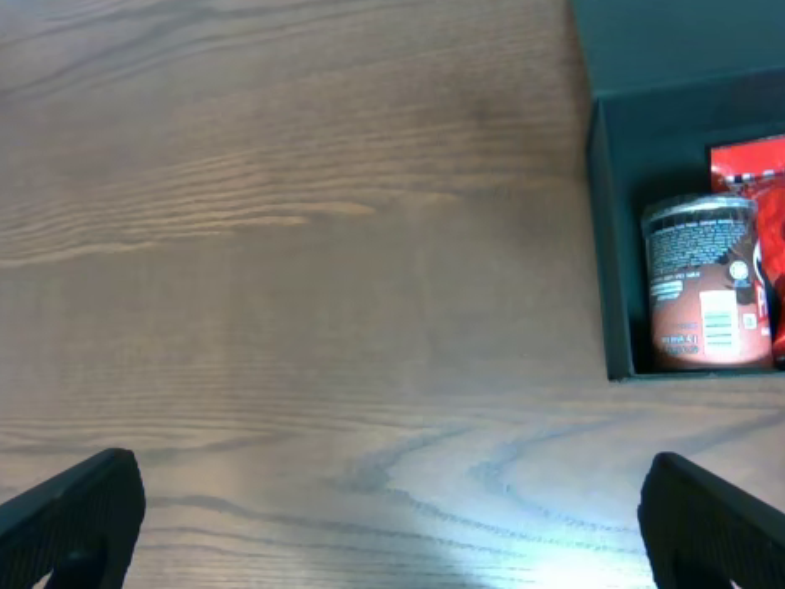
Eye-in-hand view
Give the pixel coordinates of a can.
<705, 284>
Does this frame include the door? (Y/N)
N
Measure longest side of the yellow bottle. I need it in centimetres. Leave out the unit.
not visible
